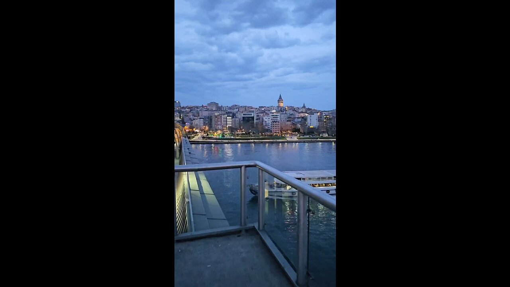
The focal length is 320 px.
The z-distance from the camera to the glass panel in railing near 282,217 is 430.5 centimeters.
